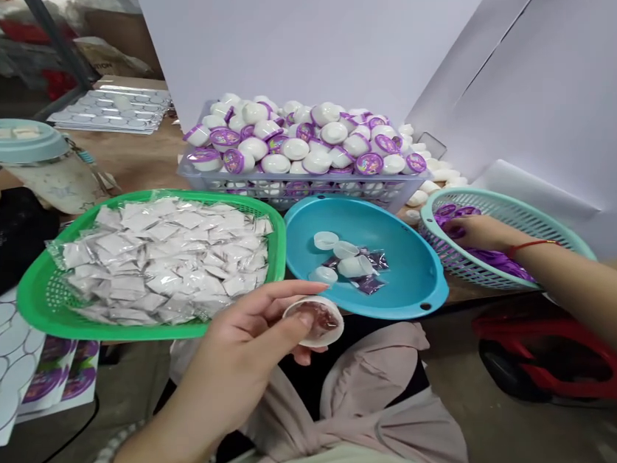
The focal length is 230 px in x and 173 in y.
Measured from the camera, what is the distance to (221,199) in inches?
14.69

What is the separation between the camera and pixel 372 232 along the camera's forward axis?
1.437 feet

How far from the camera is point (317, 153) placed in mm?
344

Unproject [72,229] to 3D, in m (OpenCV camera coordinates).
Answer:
(-0.294, -0.004, 0.282)

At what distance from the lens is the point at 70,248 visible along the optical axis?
26.9cm

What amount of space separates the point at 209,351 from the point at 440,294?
0.907 ft

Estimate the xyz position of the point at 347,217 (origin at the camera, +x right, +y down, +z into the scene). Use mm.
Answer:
(74, -36, 437)

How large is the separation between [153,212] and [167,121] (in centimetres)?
57.9

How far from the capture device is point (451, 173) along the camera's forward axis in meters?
0.67

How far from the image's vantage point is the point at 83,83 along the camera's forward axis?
2.370ft

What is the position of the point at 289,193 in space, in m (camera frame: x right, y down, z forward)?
(-0.035, -0.091, 0.415)

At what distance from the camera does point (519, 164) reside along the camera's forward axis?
0.64m

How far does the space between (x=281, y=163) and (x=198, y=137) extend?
5.36 inches

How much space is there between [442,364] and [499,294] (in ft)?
3.03

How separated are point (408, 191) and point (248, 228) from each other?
0.31 metres

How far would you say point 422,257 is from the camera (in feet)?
1.24

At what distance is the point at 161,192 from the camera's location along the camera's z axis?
0.35 meters

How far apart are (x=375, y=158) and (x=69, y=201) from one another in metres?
0.51
